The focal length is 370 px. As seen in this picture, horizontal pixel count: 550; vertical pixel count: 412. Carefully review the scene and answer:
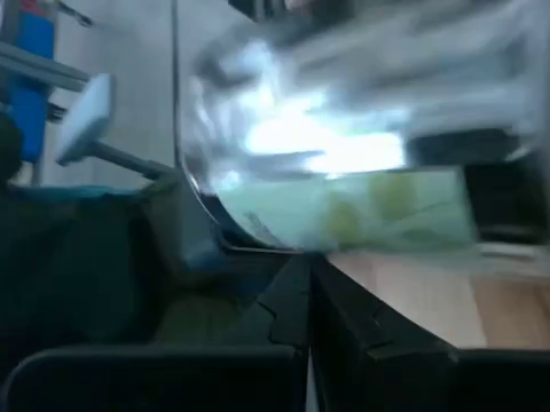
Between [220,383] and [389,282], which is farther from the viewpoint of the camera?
[389,282]

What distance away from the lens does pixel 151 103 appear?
7.317 feet

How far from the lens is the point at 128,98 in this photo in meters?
2.52

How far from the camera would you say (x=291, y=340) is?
2.39 inches

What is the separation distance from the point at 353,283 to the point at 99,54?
142.00 inches

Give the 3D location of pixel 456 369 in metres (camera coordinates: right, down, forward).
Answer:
(0.017, 0.016, 0.035)

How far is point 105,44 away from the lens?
302.6 centimetres

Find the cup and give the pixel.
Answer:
[389,126]

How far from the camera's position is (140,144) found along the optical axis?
2.28 metres

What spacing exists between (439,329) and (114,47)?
3314 mm

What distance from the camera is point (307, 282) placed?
0.09m

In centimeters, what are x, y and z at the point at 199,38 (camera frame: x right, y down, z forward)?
(-39.9, -89.3, 198.5)

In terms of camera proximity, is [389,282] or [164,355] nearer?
[164,355]

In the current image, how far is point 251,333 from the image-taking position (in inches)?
2.46

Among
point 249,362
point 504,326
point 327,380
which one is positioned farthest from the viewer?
point 504,326

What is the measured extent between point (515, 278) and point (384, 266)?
0.04 metres

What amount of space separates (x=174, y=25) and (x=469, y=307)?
2474 mm

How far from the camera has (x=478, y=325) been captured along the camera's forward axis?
11.0 cm
